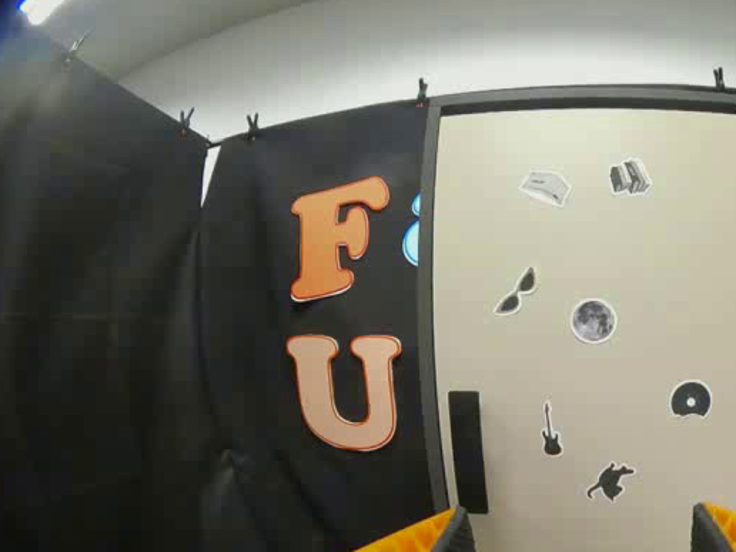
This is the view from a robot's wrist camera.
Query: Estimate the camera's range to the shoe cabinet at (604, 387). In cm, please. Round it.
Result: 40 cm
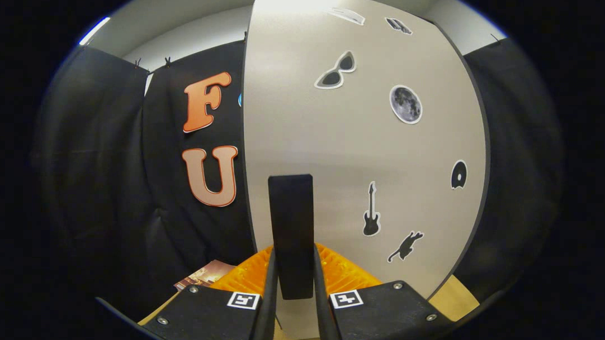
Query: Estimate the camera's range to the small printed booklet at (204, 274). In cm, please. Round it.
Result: 46 cm
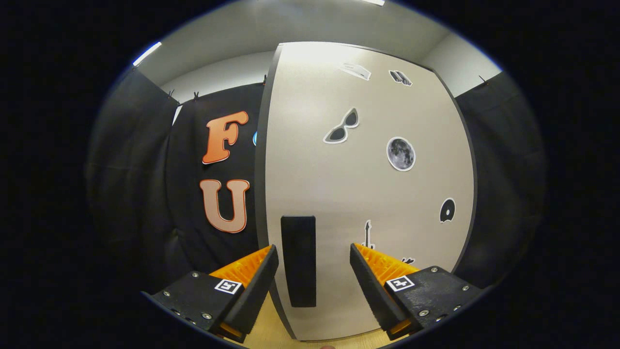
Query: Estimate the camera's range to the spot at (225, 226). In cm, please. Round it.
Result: 64 cm
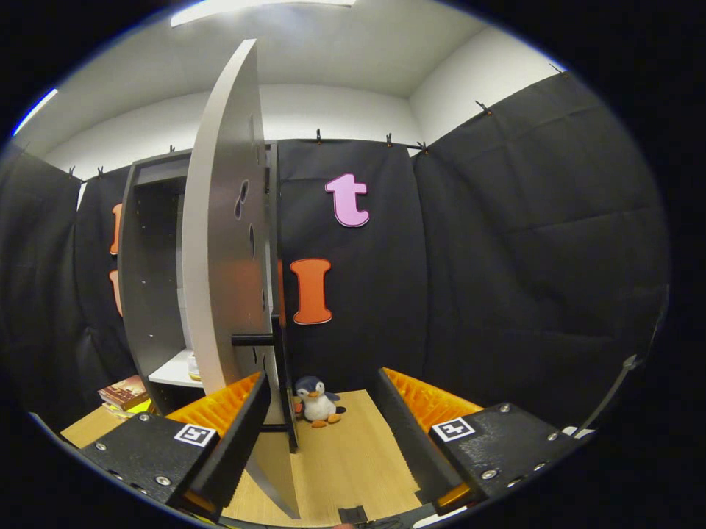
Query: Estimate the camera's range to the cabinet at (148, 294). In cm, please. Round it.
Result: 44 cm
